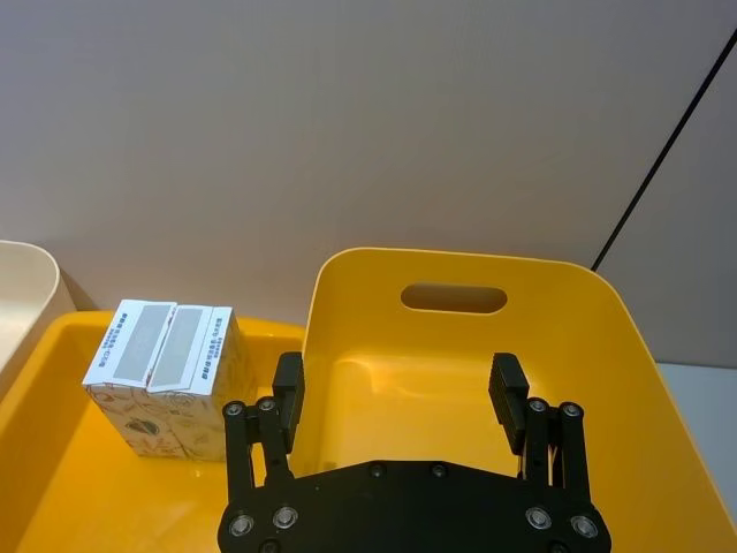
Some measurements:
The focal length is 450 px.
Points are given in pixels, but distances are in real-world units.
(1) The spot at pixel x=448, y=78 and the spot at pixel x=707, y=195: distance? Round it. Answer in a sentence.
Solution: Measured point to point, the spot at pixel x=448, y=78 and the spot at pixel x=707, y=195 are 0.18 metres apart.
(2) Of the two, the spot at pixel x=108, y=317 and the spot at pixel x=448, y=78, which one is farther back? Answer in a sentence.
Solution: Out of the spot at pixel x=108, y=317 and the spot at pixel x=448, y=78, the one further from the camera is the spot at pixel x=108, y=317.
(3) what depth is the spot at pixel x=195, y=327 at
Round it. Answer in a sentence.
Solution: Measured from the camera, the spot at pixel x=195, y=327 is 0.27 metres away.
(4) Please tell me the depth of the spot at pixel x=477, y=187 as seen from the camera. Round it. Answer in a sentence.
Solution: The distance between the lens and the spot at pixel x=477, y=187 is 0.29 metres.
